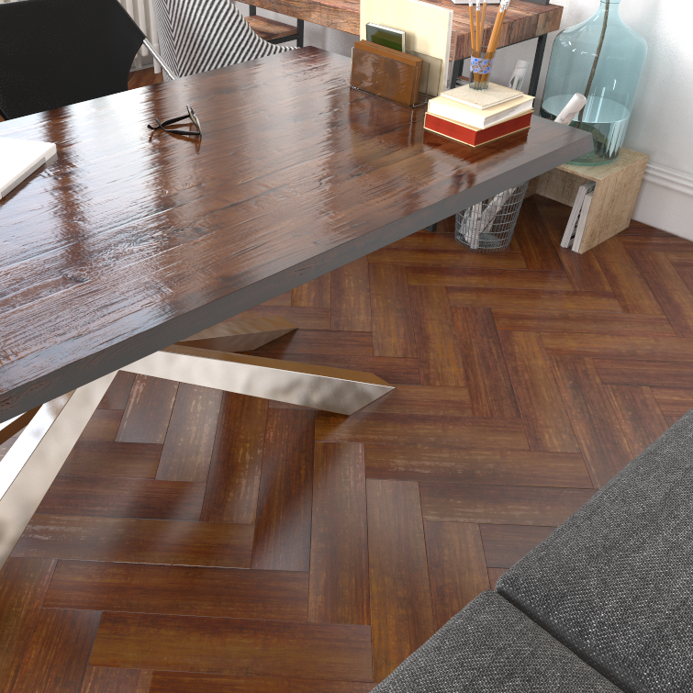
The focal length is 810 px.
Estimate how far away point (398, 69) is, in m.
2.09
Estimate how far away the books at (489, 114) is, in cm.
197.2
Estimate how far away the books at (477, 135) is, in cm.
198.5
